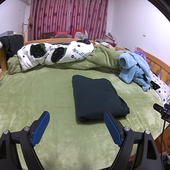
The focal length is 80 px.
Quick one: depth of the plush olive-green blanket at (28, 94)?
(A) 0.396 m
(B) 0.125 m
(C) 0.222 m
A
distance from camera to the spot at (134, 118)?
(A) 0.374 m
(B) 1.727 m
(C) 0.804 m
A
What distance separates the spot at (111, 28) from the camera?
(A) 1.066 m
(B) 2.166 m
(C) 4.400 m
B
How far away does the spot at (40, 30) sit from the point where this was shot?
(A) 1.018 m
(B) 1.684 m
B
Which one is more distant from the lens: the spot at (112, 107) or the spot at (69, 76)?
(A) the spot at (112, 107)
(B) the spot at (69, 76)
B
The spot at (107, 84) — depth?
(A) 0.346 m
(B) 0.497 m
B
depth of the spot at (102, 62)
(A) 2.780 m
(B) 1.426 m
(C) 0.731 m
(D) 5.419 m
C
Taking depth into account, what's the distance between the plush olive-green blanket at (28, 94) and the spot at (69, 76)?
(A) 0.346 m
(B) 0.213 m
A
